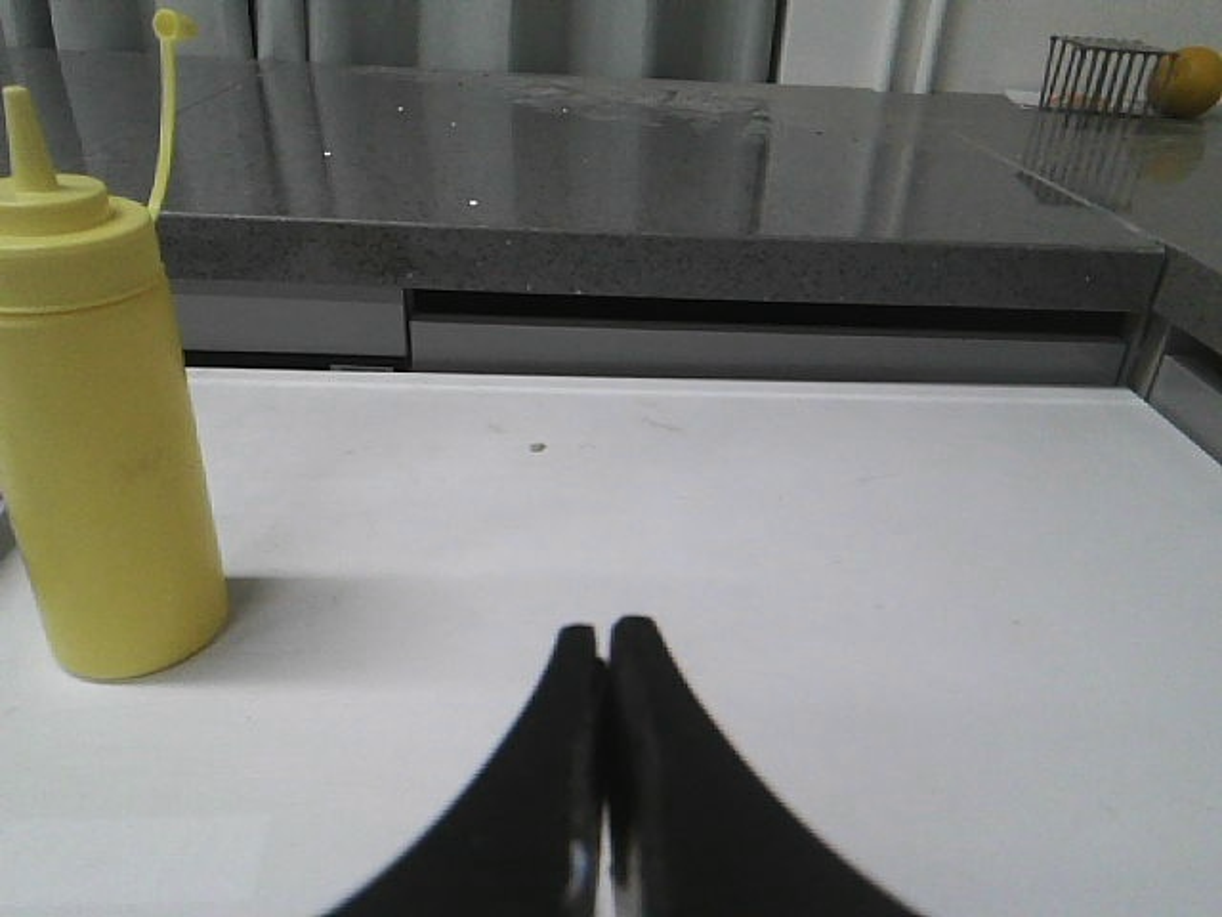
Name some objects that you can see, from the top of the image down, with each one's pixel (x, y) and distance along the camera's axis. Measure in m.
1. black wire basket: [1081, 75]; 1.005 m
2. orange fruit: [1188, 85]; 0.964 m
3. yellow squeeze bottle: [104, 486]; 0.308 m

